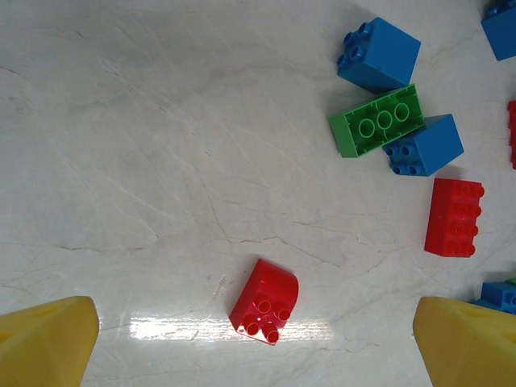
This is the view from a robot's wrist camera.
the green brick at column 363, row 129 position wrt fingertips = right 78 millimetres, up 16 millimetres and forward 154 millimetres
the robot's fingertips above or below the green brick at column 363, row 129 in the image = below
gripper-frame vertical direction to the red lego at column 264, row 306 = down
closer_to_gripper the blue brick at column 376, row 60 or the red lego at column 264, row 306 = the red lego
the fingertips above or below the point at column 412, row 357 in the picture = above
